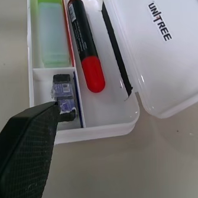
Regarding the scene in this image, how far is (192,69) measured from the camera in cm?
17.4

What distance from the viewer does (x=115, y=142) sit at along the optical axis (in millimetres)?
190

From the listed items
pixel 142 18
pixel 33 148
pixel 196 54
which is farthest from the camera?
pixel 142 18

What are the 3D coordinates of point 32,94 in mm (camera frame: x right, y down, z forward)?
(-54, -4, 197)

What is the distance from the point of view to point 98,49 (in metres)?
0.24

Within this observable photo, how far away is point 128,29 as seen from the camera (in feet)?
0.80

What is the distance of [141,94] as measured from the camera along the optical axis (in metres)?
0.21

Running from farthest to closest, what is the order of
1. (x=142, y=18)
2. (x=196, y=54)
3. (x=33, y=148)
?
1. (x=142, y=18)
2. (x=196, y=54)
3. (x=33, y=148)

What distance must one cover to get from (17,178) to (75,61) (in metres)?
0.18

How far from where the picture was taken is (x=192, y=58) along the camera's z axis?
0.18 m

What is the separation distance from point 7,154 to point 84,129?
0.369 ft

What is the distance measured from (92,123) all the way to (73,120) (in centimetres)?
1.6

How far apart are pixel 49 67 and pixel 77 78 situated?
0.108ft

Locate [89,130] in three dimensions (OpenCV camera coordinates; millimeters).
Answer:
(-7, 24, 176)

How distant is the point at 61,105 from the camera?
190mm

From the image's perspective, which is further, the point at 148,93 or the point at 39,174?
the point at 148,93

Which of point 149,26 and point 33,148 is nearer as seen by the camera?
point 33,148

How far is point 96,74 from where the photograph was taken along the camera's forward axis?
0.689 feet

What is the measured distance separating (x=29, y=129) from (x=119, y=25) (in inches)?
8.03

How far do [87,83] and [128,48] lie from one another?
0.06 m

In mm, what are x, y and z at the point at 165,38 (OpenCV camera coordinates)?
(59, -54, 201)

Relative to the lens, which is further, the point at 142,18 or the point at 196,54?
the point at 142,18

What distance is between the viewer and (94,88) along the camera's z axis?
8.21 inches
